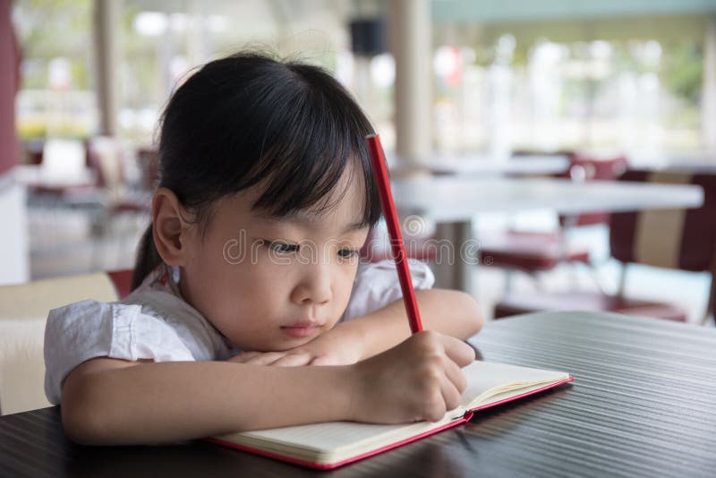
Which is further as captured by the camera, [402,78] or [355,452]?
[402,78]

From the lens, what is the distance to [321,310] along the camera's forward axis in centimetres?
80

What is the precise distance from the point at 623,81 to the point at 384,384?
964 centimetres

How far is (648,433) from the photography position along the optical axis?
647mm

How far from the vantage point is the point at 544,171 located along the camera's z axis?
4.85 m

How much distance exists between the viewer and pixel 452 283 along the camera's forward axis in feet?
9.50

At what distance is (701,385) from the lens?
810 mm

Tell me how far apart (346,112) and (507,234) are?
3.12 meters

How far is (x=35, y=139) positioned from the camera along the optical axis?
11.2 m

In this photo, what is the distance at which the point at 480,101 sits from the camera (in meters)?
10.4

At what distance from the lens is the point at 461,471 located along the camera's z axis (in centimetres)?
56

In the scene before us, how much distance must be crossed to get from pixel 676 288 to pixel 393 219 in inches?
198

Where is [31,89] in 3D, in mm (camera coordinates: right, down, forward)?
(-4202, -1919, 11375)

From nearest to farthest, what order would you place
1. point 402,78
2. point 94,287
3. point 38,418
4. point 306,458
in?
point 306,458
point 38,418
point 94,287
point 402,78

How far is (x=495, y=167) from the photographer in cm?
521

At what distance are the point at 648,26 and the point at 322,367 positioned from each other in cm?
946

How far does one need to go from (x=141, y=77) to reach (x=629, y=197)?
8.68 m

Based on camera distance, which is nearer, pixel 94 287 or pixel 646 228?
pixel 94 287

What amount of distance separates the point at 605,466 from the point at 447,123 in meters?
10.1

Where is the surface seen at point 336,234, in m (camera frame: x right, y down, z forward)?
(-0.02, 0.00, 0.81)

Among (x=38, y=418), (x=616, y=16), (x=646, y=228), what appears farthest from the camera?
(x=616, y=16)

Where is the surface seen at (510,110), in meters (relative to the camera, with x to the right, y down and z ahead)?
(1.77, -1.49, 10.24)

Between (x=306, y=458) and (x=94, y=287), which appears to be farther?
(x=94, y=287)
